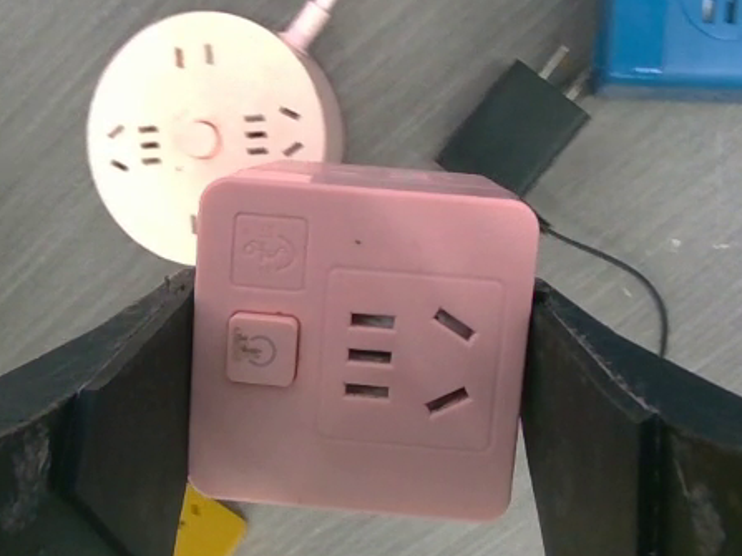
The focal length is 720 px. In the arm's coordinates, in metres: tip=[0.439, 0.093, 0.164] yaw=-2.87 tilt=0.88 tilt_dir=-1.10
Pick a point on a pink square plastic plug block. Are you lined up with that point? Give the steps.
Pink square plastic plug block: pixel (361, 302)
Spot straight below the gripper: (360, 295)
Offset right in the picture ≈ 0.007 m
Offset up in the picture ≈ 0.002 m
Picture right, in the arm's axes = (cos(yaw), sin(yaw)) = (cos(-2.87), sin(-2.87)) = (-0.963, -0.268)
Picture up, in the arm's axes = (-sin(yaw), cos(yaw)) = (0.268, -0.963)
Move = offset right × picture right + offset up × picture up = 0.007 × (-0.963, -0.268) + 0.002 × (0.268, -0.963) = (-0.006, -0.004) m
New position = tip + move = (0.439, 0.093) + (-0.006, -0.004) = (0.433, 0.089) m
Distance to move = √((-0.006)² + (-0.004)²) = 0.007 m
Lined up (within 0.02 m)? 0.007 < 0.02, so yes
